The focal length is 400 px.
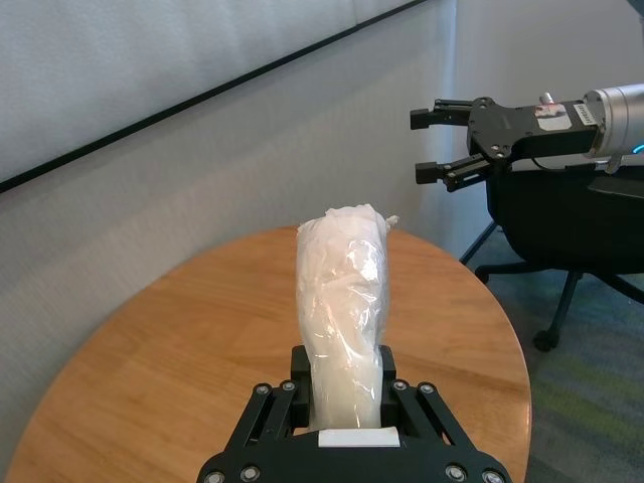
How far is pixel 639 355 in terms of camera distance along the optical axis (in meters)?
1.139

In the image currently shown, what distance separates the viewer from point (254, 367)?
18.72 inches

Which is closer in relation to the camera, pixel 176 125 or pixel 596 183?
pixel 176 125

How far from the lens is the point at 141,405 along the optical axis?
47.2 cm

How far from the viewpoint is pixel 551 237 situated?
1.007 metres

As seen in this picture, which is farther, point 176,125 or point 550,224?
point 550,224

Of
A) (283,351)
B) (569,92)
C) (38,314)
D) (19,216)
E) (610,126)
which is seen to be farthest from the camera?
(569,92)

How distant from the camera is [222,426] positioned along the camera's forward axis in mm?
421

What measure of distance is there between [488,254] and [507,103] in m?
0.709

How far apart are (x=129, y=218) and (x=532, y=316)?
1294mm

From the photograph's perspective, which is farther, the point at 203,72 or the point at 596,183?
the point at 596,183

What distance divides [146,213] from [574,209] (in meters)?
1.073

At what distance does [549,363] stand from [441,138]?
0.770m

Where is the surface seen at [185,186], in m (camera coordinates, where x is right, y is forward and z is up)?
(-0.227, 0.680, 0.102)

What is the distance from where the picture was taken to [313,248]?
0.178 m

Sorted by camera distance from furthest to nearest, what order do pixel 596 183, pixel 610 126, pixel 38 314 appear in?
1. pixel 596 183
2. pixel 38 314
3. pixel 610 126

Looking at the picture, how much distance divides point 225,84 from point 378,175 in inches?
20.97

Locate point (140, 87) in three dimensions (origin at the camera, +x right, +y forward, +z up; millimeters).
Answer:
(-257, 569, 230)

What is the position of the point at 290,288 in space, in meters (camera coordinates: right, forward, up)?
(-0.040, 0.579, -0.062)

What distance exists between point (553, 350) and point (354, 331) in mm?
1321

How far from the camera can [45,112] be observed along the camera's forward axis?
19.61 inches

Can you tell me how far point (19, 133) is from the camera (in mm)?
486

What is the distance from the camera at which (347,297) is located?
0.160m
